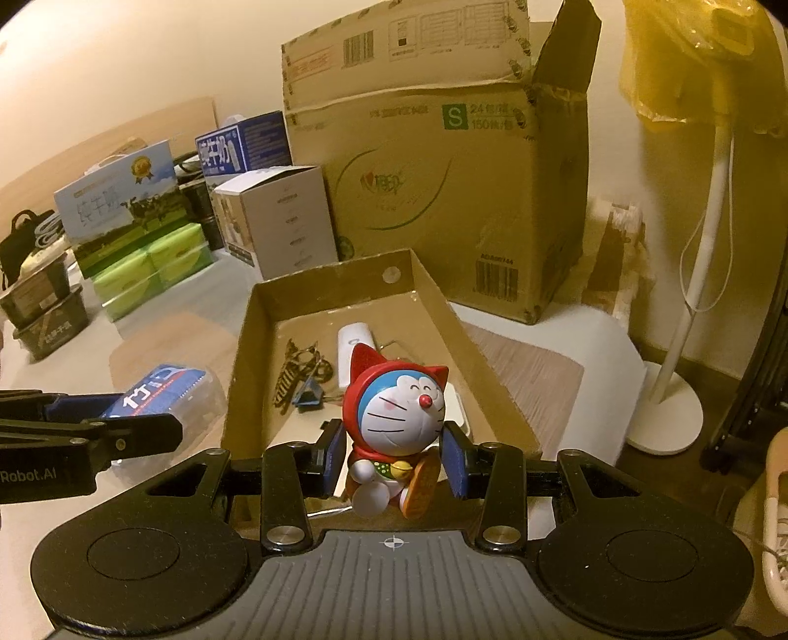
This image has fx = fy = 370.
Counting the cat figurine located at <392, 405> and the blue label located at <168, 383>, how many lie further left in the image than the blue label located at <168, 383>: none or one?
None.
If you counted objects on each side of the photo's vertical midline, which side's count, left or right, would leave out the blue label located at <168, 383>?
Right.
